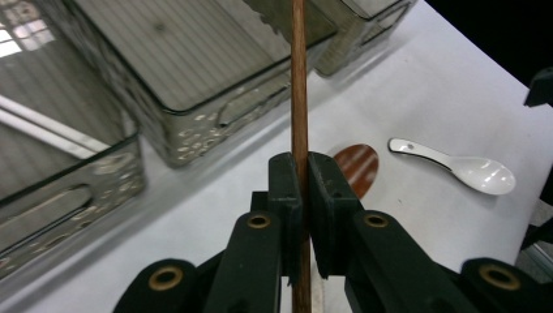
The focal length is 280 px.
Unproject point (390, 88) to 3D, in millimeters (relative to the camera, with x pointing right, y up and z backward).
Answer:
(134, 81, -329)

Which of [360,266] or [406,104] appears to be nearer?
[360,266]

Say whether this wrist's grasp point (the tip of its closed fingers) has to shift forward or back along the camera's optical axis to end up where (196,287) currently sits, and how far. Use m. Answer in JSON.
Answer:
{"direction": "back", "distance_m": 0.058}

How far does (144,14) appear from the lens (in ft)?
0.869

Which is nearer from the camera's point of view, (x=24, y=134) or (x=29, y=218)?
(x=29, y=218)

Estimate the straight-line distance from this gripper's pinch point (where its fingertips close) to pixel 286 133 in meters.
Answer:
0.147

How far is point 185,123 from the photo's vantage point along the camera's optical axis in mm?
158

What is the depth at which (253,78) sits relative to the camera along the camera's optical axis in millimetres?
174

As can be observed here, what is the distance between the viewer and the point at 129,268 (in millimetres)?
177

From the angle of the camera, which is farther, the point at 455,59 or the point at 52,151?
the point at 455,59

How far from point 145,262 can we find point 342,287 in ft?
0.461

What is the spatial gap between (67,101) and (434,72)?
0.405m

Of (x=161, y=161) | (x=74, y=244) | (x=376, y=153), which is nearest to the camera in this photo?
(x=74, y=244)

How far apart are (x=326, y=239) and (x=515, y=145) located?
1.316 feet

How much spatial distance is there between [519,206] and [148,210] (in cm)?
37.3

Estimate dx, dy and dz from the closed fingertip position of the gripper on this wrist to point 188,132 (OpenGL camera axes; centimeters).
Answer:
(-6.2, 2.2, -5.7)

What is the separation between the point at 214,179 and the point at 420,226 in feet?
0.621

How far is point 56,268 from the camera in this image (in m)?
0.165

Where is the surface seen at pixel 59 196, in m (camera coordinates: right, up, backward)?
(-0.099, -0.018, -0.128)

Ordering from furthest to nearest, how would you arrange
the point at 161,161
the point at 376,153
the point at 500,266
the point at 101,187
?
the point at 376,153 → the point at 161,161 → the point at 101,187 → the point at 500,266

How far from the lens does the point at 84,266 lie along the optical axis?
0.170 meters

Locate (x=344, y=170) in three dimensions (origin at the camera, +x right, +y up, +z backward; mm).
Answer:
(58, -11, -237)

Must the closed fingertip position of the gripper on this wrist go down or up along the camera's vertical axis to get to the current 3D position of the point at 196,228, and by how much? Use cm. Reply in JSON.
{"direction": "down", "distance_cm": 4.3}

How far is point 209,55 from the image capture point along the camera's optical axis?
267 millimetres

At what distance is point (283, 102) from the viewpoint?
269 millimetres

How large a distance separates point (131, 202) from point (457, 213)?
0.956 ft

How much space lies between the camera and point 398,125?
1.004ft
